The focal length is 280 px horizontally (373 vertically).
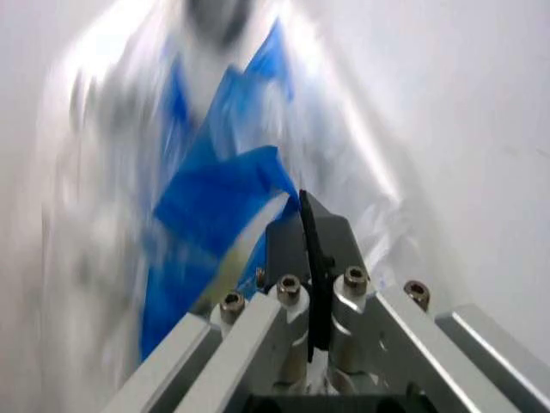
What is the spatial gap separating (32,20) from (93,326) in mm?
245

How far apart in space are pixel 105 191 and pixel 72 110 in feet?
0.21

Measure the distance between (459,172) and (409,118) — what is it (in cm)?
4.2

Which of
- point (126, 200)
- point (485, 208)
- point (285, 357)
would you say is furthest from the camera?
point (126, 200)

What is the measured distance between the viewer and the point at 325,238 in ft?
0.36

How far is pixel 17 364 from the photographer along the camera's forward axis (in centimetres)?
24.2

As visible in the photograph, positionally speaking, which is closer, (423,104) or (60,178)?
(423,104)

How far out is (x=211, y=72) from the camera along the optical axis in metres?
0.22

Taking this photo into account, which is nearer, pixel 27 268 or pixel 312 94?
pixel 312 94

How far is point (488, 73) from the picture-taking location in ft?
0.58

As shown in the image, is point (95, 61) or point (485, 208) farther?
point (95, 61)

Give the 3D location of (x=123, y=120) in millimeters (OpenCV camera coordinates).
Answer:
(-122, -54, 226)

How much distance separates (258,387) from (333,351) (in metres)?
0.04

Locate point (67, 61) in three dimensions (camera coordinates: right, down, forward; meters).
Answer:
(-0.183, -0.099, 0.246)

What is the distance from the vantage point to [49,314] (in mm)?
236

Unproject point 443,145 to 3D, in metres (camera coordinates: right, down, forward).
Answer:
(0.114, -0.032, 0.184)

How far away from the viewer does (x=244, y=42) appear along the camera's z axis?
208mm

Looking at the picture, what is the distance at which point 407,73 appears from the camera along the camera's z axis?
187 mm

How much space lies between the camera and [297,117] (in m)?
0.19

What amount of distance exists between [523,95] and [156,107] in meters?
0.25

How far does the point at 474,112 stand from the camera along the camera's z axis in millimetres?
179

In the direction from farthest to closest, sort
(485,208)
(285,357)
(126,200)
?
(126,200), (485,208), (285,357)

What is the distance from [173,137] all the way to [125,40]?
7.6 centimetres
